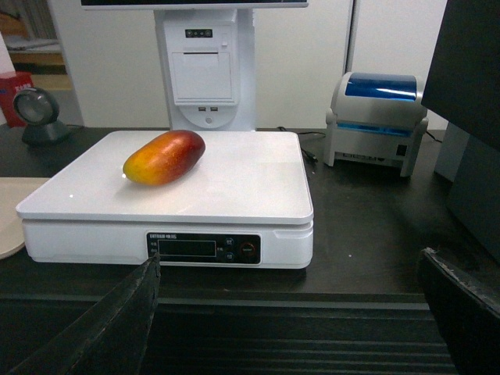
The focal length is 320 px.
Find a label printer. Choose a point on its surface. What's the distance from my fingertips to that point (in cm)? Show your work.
Where the fingertips would meet: pixel (283, 266), depth ≈ 10.1 cm
Label printer: pixel (376, 118), depth ≈ 58.5 cm
Forward = object depth - fingertip depth = 58.5 - 10.1 = 48.4 cm
Right of the fingertips ≈ 21.8 cm
Down from the fingertips ≈ -16.6 cm
Distance = sqrt(forward^2 + right^2 + down^2) = sqrt(48.4^2 + 21.8^2 + (-16.6)^2) = 55.6 cm
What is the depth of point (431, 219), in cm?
50.2
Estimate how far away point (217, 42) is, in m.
0.554
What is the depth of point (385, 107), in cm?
57.2
